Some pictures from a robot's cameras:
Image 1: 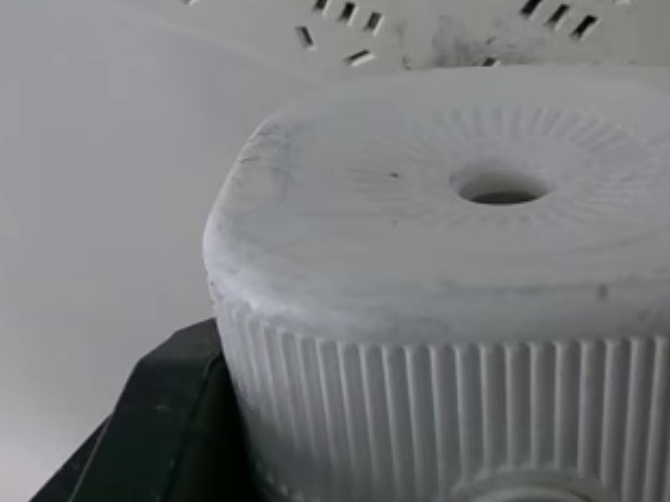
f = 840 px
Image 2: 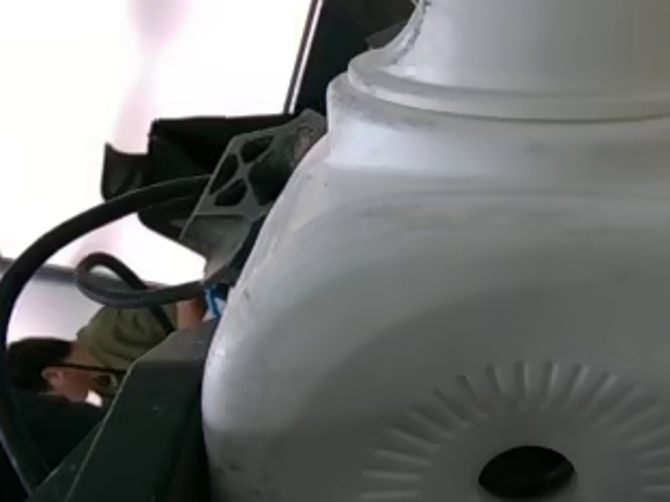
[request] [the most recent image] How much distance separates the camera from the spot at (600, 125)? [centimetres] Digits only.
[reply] 6
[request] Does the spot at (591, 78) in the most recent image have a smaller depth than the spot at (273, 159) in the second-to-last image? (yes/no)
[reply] yes
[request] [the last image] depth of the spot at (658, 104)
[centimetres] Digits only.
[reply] 6
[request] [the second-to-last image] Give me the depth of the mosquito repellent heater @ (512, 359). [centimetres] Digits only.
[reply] 6
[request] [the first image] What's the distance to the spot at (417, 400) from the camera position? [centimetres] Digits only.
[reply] 7
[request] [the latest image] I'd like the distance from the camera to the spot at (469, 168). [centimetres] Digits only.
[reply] 6
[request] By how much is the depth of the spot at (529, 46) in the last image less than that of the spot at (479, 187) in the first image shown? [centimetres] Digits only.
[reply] 2
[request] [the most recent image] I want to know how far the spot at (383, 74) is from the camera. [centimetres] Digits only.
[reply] 7
